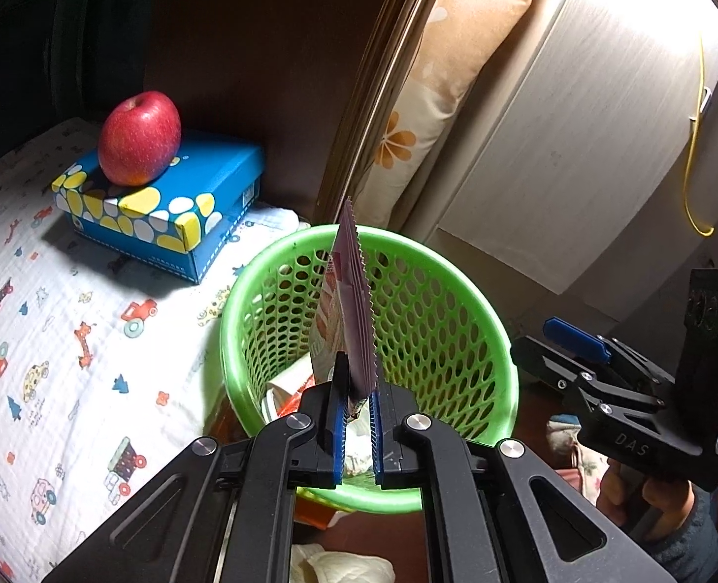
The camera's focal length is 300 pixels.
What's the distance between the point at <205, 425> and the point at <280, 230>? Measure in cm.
22.3

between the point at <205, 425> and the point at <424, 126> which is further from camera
point at <424, 126>

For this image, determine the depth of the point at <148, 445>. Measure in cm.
16.9

